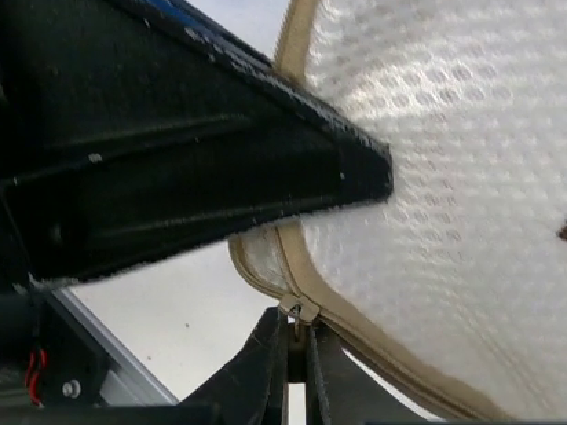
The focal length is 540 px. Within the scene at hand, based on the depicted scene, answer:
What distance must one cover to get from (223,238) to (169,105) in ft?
0.100

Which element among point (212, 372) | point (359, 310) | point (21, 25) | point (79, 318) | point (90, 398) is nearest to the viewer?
point (21, 25)

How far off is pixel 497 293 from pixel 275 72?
2.66 inches

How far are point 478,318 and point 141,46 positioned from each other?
3.53 inches

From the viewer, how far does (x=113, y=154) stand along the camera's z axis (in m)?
0.110

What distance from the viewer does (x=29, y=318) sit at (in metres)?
0.418

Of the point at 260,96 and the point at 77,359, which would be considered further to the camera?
the point at 77,359

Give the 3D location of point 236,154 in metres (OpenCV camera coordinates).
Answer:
(-0.010, -0.012, 0.116)

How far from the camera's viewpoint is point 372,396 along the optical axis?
86 millimetres

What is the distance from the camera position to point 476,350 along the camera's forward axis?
4.65 inches

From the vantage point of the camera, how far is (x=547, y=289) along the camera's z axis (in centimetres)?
11.0

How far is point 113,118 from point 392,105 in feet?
0.194

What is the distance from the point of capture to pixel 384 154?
0.390 feet

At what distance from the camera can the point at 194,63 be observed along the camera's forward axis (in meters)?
0.107

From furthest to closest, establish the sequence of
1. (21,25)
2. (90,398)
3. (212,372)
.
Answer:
1. (90,398)
2. (212,372)
3. (21,25)

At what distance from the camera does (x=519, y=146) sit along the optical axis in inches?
4.35

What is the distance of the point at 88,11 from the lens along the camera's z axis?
101 millimetres

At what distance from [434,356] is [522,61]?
0.217 ft

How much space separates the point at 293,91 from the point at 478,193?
0.045 meters

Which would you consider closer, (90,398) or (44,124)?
(44,124)

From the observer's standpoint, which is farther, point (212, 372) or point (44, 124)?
point (212, 372)

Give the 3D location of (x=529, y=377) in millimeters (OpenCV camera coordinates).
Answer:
(54, 36, 114)

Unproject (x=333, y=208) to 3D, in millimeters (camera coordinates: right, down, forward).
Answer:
(11, -1, 123)
